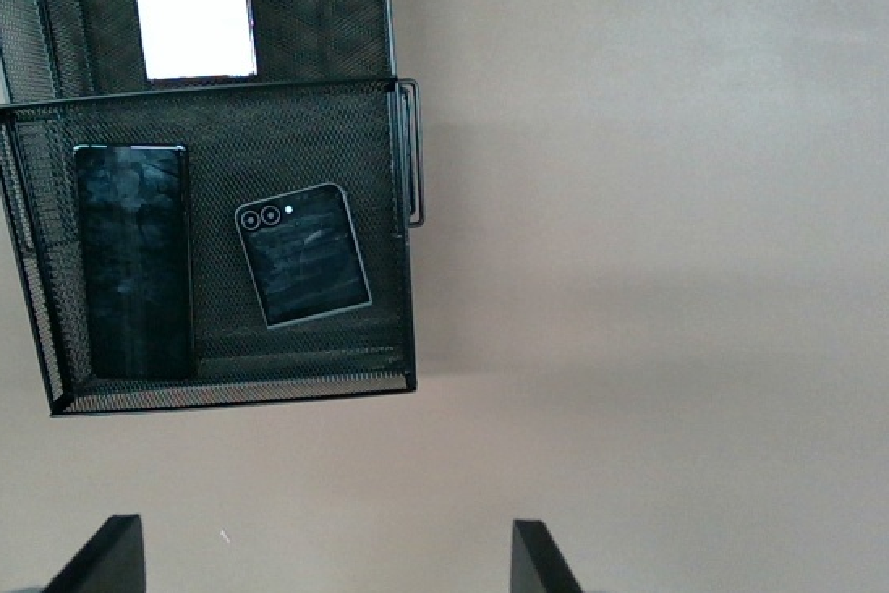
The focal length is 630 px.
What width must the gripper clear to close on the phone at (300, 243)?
2.8 inches.
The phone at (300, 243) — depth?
15.8 inches.
